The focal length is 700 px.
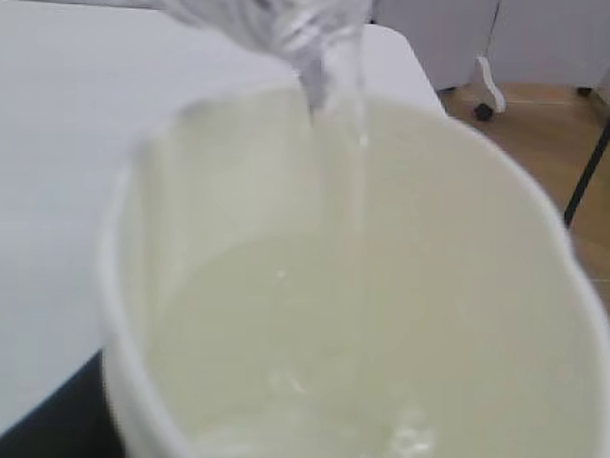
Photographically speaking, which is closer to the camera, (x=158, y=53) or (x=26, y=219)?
(x=26, y=219)

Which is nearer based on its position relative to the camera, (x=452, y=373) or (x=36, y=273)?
(x=452, y=373)

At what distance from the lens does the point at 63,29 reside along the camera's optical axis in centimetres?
48.5

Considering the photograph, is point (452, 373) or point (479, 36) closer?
point (452, 373)

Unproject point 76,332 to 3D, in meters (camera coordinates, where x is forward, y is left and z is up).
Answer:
(0.262, 0.085, -0.038)

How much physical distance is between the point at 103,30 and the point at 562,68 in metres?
2.052

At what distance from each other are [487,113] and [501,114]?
0.064m

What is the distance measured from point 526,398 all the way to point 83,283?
22.3cm

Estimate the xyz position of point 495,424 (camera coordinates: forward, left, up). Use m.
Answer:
(0.094, -0.025, -0.025)

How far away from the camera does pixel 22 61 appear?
17.17 inches

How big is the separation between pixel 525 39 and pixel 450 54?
0.797ft

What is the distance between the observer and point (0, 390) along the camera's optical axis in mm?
238

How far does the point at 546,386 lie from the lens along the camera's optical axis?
9.5 cm

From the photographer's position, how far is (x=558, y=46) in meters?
2.197

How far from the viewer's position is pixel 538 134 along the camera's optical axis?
208.7 cm

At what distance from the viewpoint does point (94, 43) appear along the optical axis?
47.1cm

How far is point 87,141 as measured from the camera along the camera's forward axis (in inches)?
14.51
